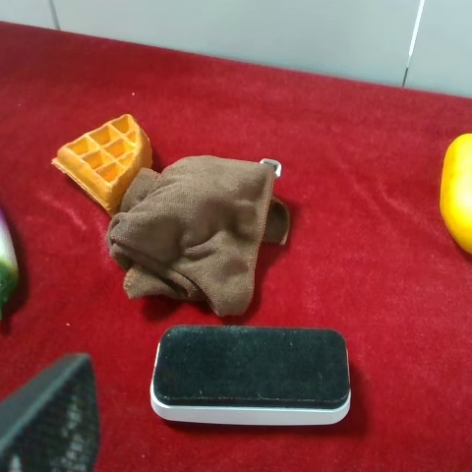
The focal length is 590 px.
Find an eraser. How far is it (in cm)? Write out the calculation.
Location: (252, 373)
Opposite edges: (152, 375), (349, 375)
Apparent span = 349 - 152 = 197 px
Physical span ≈ 11.4 cm
Depth = focal length * physical span / apparent span = 590 * 11.4 / 197 = 34.1 cm
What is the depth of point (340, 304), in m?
0.43
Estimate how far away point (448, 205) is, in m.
0.46
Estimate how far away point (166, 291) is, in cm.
40.3
